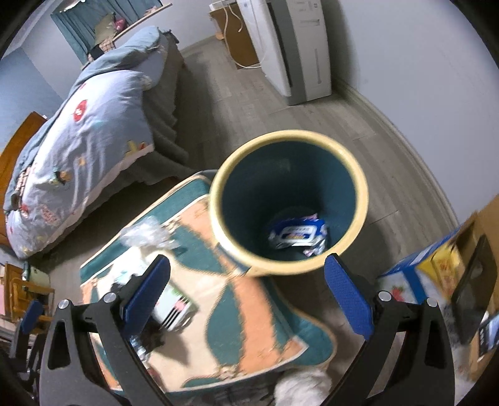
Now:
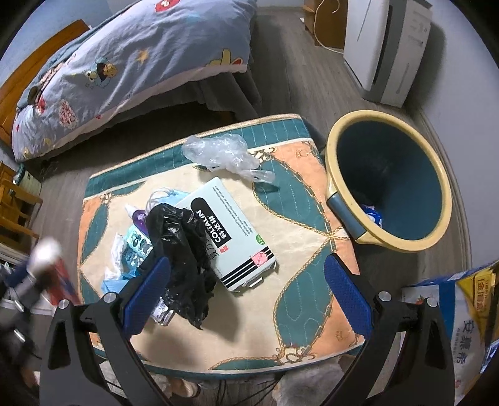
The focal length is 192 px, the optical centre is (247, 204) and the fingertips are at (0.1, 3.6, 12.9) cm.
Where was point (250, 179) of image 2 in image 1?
[166, 248]
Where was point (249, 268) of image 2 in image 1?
[176, 313]
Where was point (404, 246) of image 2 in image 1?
[294, 270]
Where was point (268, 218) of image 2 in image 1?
[183, 274]
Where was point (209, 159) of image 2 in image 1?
[139, 241]
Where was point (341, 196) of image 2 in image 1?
[222, 244]
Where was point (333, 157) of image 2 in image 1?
[212, 212]
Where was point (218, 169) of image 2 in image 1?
[148, 245]
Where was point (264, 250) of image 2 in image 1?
[180, 299]
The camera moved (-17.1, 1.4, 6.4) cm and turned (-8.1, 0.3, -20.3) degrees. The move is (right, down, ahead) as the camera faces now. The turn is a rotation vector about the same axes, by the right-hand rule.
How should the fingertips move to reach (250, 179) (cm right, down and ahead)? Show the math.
Match in image 1: (166, 248)
Lens distortion: too large to triangulate
Estimated depth ≈ 27.7 cm
Right of the camera = (x − centre x) × depth / focal length = (250 − 247) × 27.7 / 192 = 0.4 cm
Down from the camera = (y − centre y) × depth / focal length = (179 − 204) × 27.7 / 192 = -3.6 cm
Offset = (right, down, depth) − fingertips = (0.4, -3.6, 27.7) − (0.1, 3.6, 12.9) = (0.3, -7.2, 14.8) cm
Is that point where the fingertips would close? no
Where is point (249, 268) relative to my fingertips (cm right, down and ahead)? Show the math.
Match in image 1: (176, 313)
Lens distortion: too large to triangulate
Estimated depth ≈ 22.1 cm
Right of the camera ≈ 0.3 cm
Down from the camera ≈ 7.7 cm
Offset = (right, down, depth) − fingertips = (0.3, 7.7, 22.1) − (0.1, 3.6, 12.9) = (0.2, 4.1, 9.2) cm
Is that point where the fingertips would close? no
